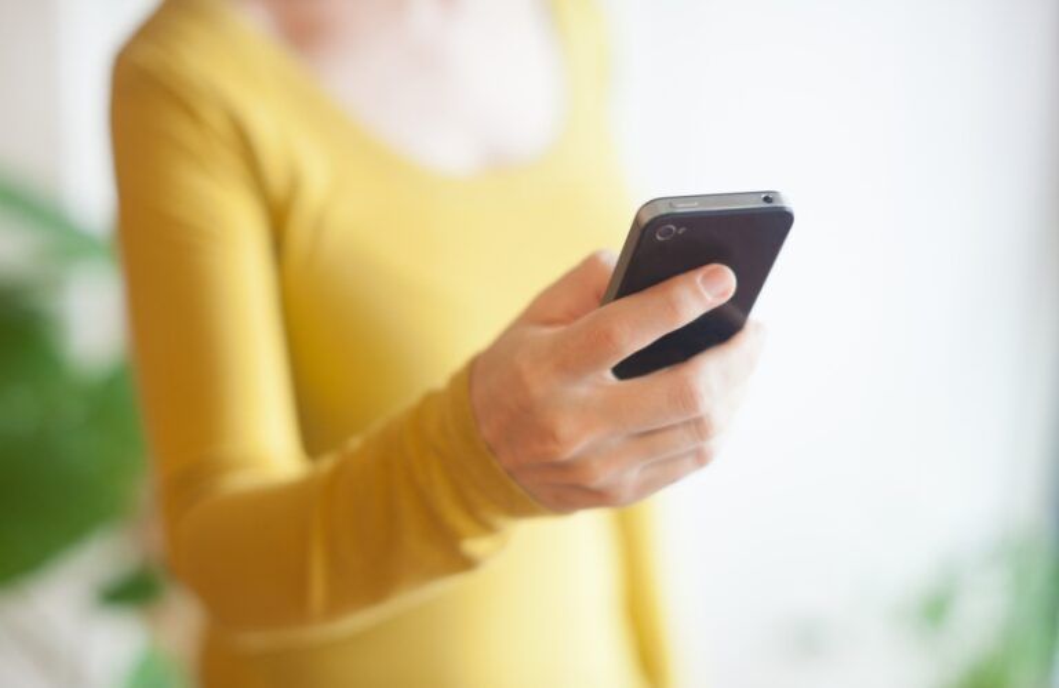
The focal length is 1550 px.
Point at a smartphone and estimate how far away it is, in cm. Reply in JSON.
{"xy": [698, 247], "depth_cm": 58.7}
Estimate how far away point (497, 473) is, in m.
0.629
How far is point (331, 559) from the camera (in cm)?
69.5
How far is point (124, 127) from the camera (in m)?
0.743
